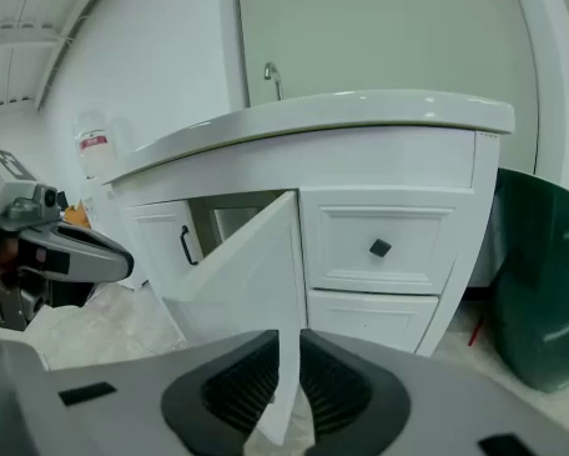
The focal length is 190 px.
Where along the depth axis is pixel (x=323, y=287), counting from the camera? [centimeters] Answer: 41.5 cm
What is the distance between the camera and pixel (x=223, y=351)? [centimeters] Answer: 7.6 cm
When you look at this photo, can you tell me which of the two, pixel (x=267, y=390) or pixel (x=154, y=149), is positioned farther away from the camera that took it? Answer: pixel (x=154, y=149)
At what distance from the camera does pixel (x=397, y=128) appear? [centimeters] Answer: 24.5 cm
